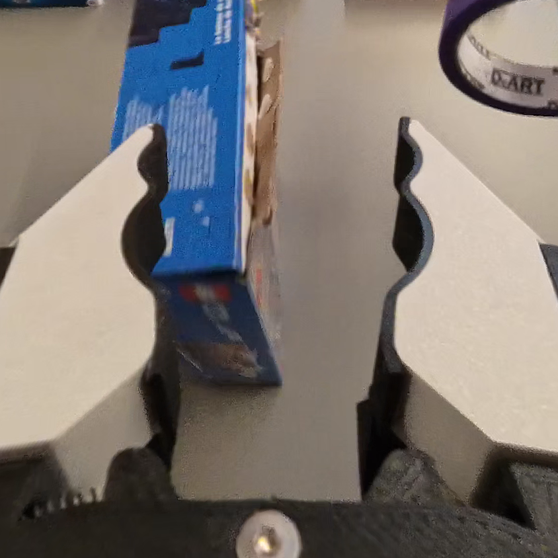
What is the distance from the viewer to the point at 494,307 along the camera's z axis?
81 millimetres

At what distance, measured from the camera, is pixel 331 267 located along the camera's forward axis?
0.479 meters

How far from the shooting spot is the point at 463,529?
5.7cm

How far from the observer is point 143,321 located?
8.1 centimetres

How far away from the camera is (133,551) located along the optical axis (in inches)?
2.21

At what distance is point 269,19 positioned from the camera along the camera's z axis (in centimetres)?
57.6

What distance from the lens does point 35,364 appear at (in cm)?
7.6

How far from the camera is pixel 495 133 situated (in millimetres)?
515
